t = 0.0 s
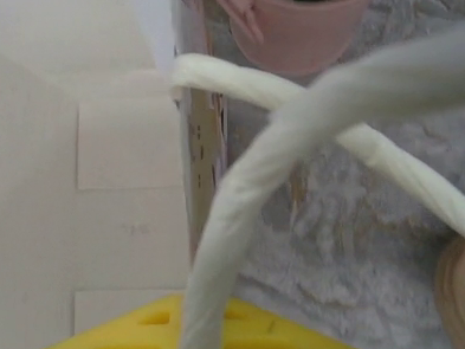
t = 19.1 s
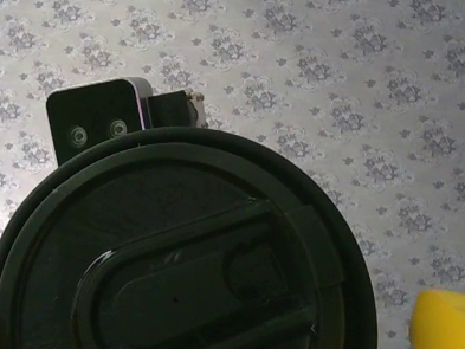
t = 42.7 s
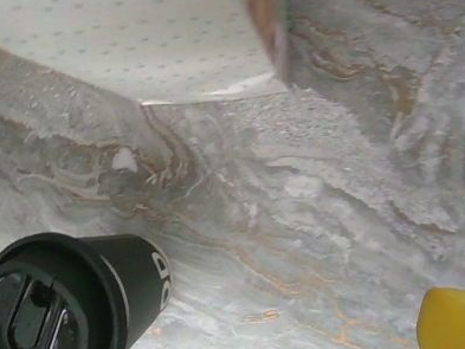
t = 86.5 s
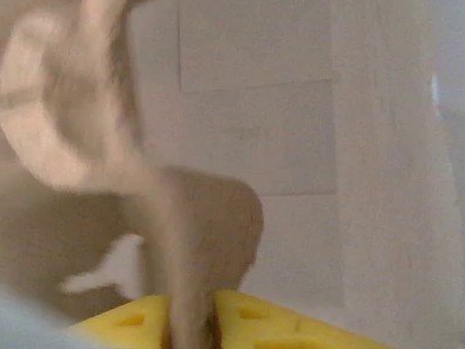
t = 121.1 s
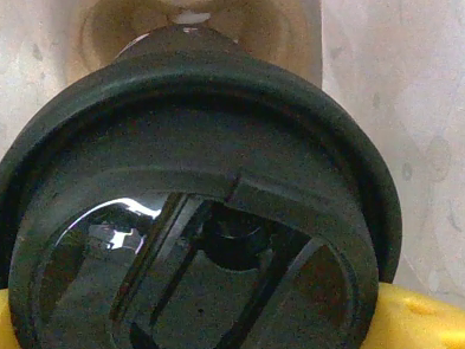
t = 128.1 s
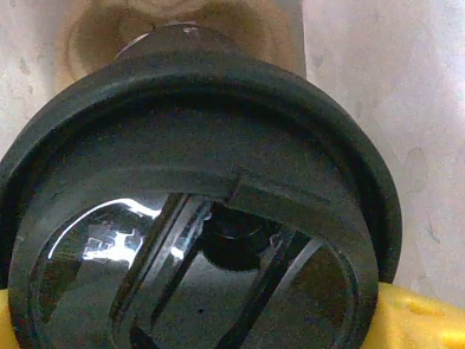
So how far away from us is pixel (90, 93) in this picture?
Around 7.8 centimetres
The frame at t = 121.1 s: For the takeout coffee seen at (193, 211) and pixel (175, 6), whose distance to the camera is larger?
Pixel (175, 6)
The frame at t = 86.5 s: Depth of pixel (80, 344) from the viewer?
Around 7.1 centimetres
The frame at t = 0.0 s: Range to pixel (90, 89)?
Around 31.2 centimetres
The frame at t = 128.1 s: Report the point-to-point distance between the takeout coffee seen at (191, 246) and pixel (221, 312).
Around 1.5 centimetres
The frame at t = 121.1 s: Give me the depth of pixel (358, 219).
Around 8.1 centimetres
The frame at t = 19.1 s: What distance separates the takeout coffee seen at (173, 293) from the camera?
Around 9.2 centimetres
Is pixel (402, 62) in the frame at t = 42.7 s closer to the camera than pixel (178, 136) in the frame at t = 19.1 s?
No
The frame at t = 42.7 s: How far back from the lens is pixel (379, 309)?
Around 30.6 centimetres
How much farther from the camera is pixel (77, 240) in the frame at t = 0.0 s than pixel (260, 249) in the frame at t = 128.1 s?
24.8 centimetres
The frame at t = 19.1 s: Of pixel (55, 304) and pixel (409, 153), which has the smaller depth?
Pixel (55, 304)
